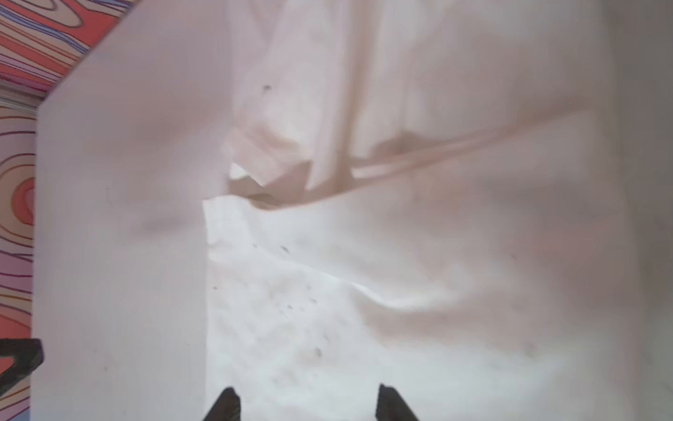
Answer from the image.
What is the distance between the camera and the spot at pixel (301, 147)?
Answer:
approx. 0.214 m
What is the distance between the camera and the spot at pixel (413, 408)?
Answer:
approx. 0.164 m
What is the distance between the camera and the spot at pixel (205, 275)?
Answer:
approx. 0.259 m
What is the distance between the camera and the spot at pixel (158, 35)?
Answer:
approx. 0.337 m
What is the distance between the camera and the spot at pixel (633, 278)?
Answer:
approx. 0.133 m
